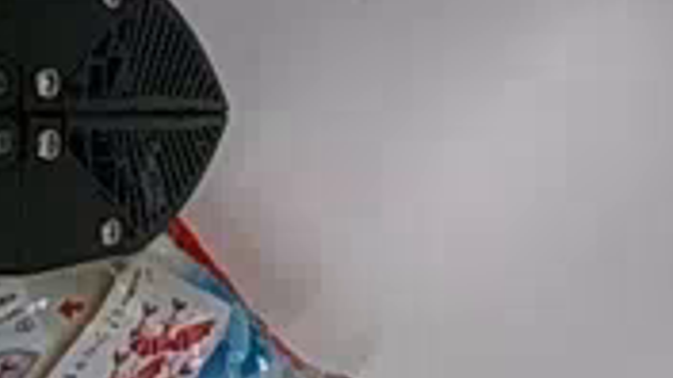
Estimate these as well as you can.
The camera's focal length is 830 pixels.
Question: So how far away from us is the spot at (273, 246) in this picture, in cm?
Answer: 26.3 cm

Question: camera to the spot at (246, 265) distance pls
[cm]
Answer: 26.0 cm

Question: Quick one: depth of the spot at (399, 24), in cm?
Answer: 27.2 cm

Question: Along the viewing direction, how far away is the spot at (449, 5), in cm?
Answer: 28.1 cm

